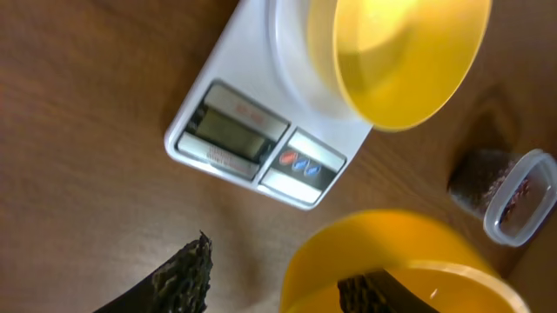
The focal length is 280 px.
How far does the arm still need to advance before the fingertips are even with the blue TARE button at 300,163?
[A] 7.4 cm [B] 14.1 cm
[B] 14.1 cm
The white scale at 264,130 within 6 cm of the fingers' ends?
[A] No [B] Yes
[A] No
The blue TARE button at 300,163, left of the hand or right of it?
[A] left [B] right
[B] right
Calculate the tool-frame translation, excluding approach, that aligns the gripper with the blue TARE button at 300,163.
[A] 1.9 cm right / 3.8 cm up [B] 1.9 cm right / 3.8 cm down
[B] 1.9 cm right / 3.8 cm down
